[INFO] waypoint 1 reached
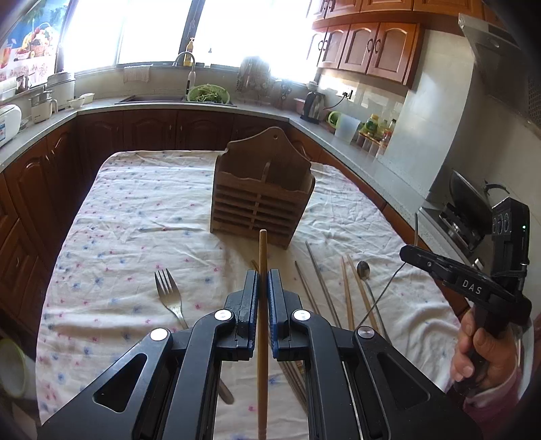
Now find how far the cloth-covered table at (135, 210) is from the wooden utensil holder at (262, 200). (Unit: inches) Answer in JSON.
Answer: {"value_in": 9.9}
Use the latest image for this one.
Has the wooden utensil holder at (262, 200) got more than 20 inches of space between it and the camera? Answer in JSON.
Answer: {"value": false}
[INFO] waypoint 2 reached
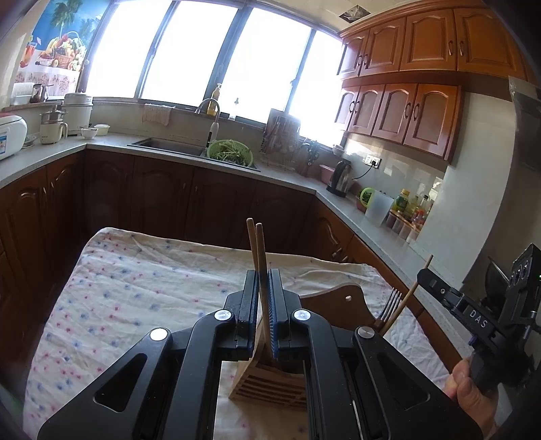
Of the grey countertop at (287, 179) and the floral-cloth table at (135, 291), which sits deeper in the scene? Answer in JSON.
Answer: {"value": "grey countertop"}
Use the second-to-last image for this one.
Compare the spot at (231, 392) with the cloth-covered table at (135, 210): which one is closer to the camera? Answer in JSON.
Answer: {"value": "spot at (231, 392)"}
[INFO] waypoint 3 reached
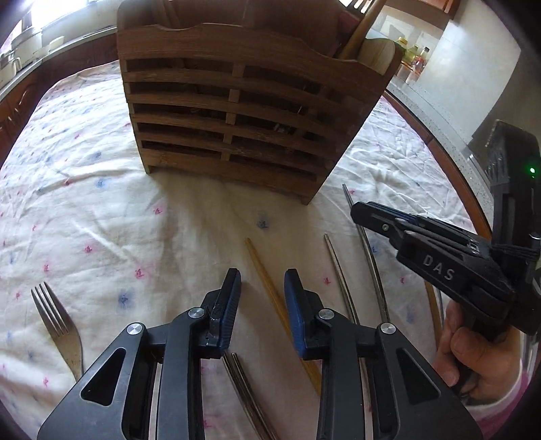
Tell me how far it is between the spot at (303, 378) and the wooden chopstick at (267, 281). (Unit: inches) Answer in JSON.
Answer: {"value_in": 2.8}
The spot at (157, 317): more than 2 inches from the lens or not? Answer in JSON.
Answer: {"value": true}
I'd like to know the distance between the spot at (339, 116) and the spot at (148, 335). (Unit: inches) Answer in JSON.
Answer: {"value_in": 5.7}
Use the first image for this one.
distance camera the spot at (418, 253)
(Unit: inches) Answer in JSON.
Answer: {"value_in": 6.8}
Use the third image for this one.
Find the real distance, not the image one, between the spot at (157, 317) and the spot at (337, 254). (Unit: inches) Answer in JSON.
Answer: {"value_in": 5.3}
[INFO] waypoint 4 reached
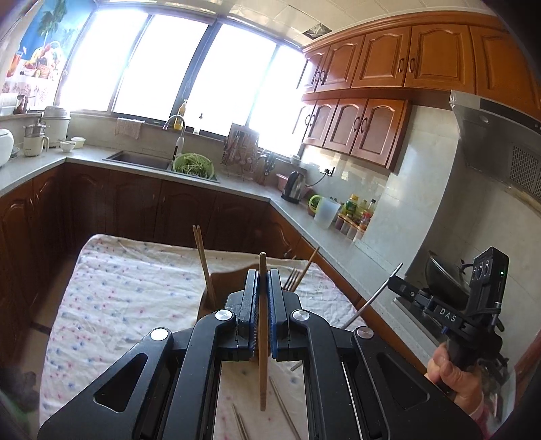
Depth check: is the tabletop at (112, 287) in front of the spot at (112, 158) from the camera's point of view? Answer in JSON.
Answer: {"value": true}
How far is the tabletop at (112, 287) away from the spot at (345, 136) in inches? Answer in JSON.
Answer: {"value_in": 57.0}
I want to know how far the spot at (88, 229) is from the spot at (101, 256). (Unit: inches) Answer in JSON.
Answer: {"value_in": 39.1}
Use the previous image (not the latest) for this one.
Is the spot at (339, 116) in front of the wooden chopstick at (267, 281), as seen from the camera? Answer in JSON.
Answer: {"value": true}
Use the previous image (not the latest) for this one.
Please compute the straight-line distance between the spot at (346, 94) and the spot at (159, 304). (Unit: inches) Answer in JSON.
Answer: {"value_in": 6.3}
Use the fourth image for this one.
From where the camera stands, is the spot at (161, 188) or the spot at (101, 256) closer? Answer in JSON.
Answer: {"value": "spot at (101, 256)"}
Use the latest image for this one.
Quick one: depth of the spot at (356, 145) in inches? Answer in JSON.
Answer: {"value_in": 44.5}
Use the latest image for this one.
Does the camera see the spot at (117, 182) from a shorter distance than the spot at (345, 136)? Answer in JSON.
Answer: {"value": true}
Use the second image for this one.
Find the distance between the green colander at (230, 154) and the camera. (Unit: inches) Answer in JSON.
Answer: {"value_in": 51.8}
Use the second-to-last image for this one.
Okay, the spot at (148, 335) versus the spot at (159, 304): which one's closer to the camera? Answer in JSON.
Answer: {"value": "spot at (148, 335)"}
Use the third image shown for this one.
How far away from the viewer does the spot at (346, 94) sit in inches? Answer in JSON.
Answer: {"value_in": 3.5}
